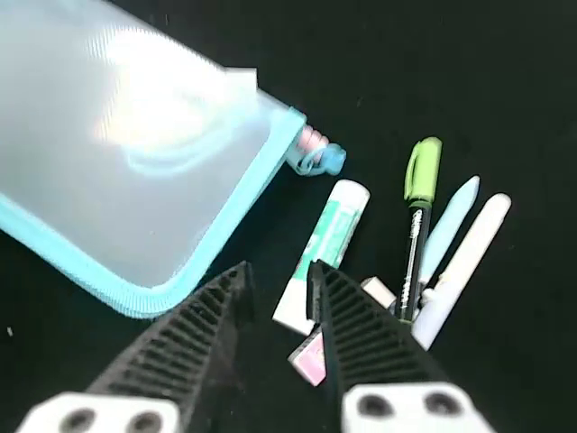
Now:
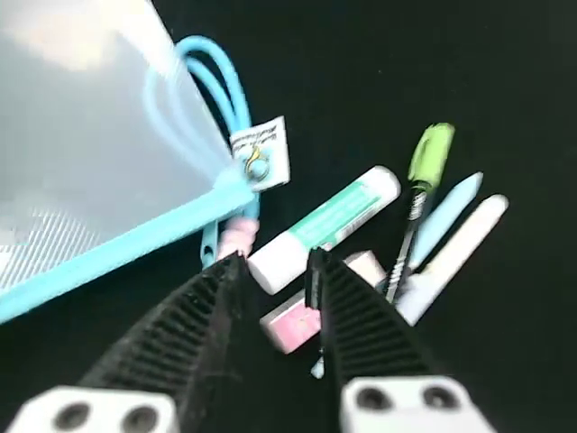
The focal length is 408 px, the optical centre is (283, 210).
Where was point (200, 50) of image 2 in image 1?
hidden
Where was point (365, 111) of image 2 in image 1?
[353, 143]
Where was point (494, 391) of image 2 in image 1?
[529, 387]
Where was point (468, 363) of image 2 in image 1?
[497, 364]
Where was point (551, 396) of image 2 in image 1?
out of view
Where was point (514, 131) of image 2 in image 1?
[506, 126]
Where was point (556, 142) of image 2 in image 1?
[554, 127]
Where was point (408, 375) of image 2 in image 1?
on the gripper
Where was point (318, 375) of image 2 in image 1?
hidden
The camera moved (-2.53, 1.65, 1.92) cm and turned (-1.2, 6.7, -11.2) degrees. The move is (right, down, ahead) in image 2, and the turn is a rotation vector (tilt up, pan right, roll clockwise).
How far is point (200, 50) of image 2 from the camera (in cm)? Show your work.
Match in image 1: hidden, so can't triangulate
Depth ≈ 20.8 cm
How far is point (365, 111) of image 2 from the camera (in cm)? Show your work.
Match in image 1: (353, 143)
Lens distortion: small
With the camera's turn undone = (353, 143) rotated by (1.2, -6.7, 11.2) degrees = (317, 145)
Shift in x = 317 - 365 = -48 px
Pixels from centre = 317 - 283 = 34 px
Depth = (focal length * move right - pixels from centre * move ahead) / shift = (408 * (-2.53) - 34 * 1.92) / (-48) = (-1032.24 - 65.28) / (-48) = -1097.52 / (-48) = 22.9 cm
